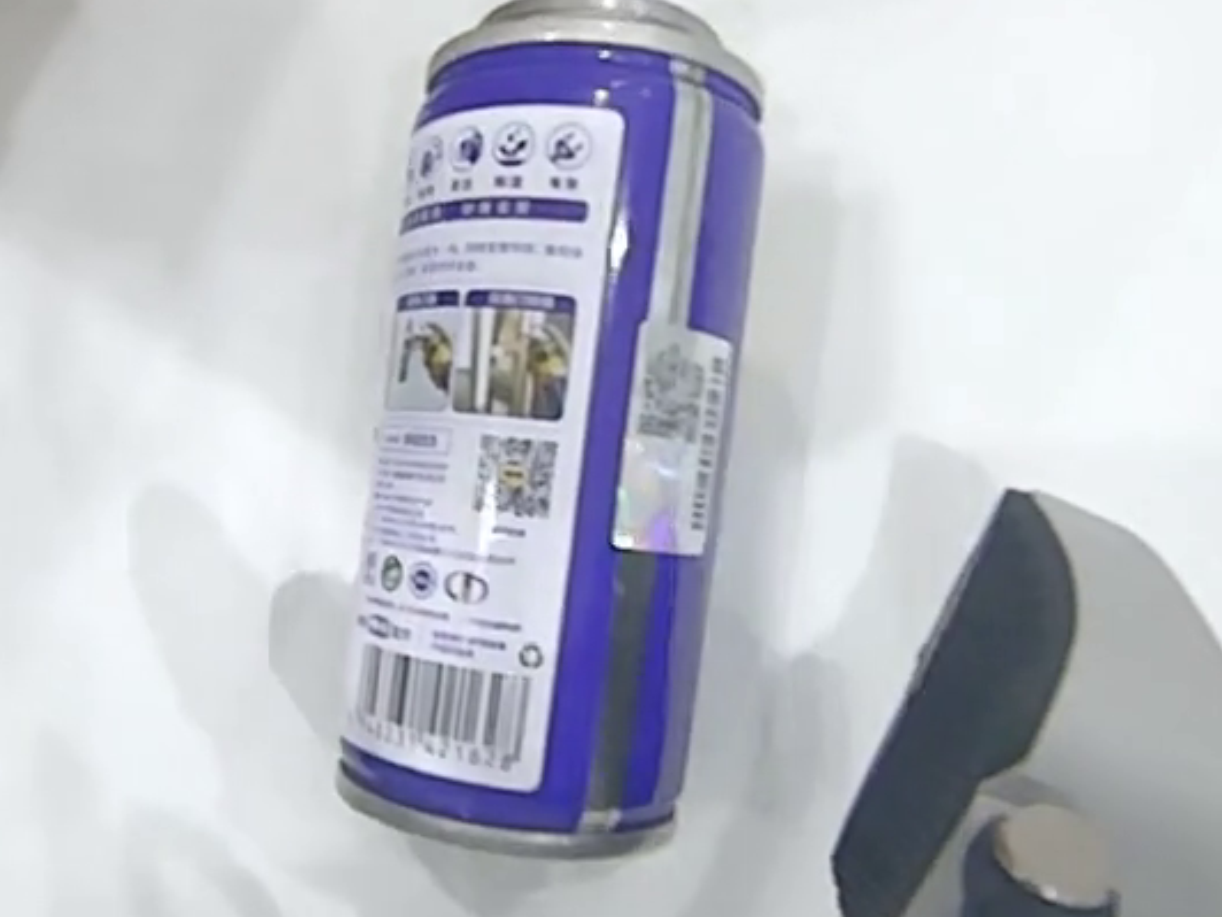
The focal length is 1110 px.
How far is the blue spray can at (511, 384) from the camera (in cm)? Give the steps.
Real size: about 4.4 cm
Opposite edges: (388, 369), (734, 411)
Size in the image = sqrt((734 - 388)^2 + (411 - 369)^2) = 349 px
Distance = focal length * real size / size in the image = 1110 * 4.4 / 349 = 14.0 cm
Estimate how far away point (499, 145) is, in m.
0.131
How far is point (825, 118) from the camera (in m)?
0.159
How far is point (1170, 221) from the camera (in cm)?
14.7
